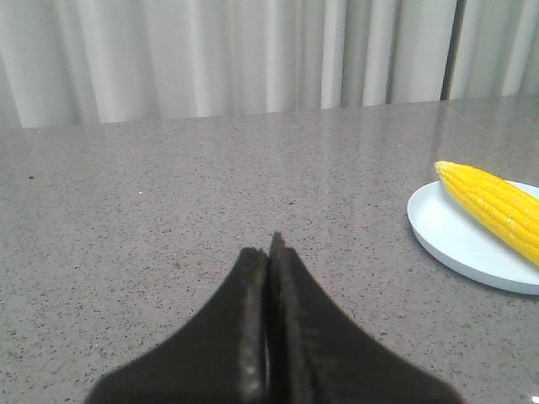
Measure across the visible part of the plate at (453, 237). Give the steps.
Real size: about 14.2 cm
Opposite edges: (411, 196), (522, 293)
Size in pixels = sqrt((522 - 411)^2 + (293 - 196)^2) = 147 px
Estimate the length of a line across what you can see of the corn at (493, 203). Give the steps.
Real size: about 5.1 cm
Opposite edges: (480, 222), (510, 182)
Size in pixels = sqrt((510 - 480)^2 + (222 - 182)^2) = 50 px
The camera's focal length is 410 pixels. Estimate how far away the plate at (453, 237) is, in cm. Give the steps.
Distance = focal length * real size / size in pixels = 410 * 14.2 / 147 = 39.6 cm
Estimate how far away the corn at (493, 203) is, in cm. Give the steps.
Distance = focal length * real size / size in pixels = 410 * 5.1 / 50 = 41.8 cm
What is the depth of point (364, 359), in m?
0.067
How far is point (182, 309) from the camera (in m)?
0.339
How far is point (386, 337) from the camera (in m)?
0.308
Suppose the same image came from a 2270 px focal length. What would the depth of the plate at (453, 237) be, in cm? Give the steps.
Distance = focal length * real size / size in pixels = 2270 * 14.2 / 147 = 219.3 cm
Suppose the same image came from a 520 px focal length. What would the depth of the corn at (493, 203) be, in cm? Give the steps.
Distance = focal length * real size / size in pixels = 520 * 5.1 / 50 = 53.0 cm
